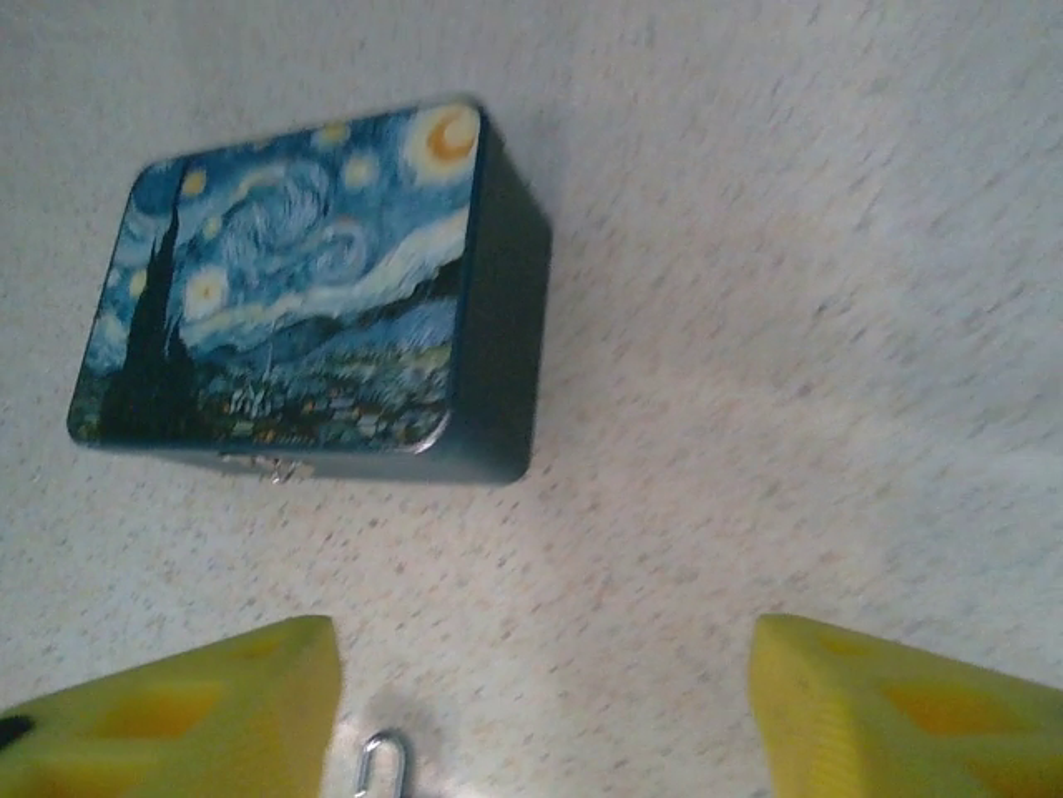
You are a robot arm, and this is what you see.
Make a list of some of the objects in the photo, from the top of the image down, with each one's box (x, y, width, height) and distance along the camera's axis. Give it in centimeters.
- blue metal tin box: [68, 101, 483, 381]; 21.8 cm
- silver padlock: [354, 730, 56, 68]; 25.0 cm

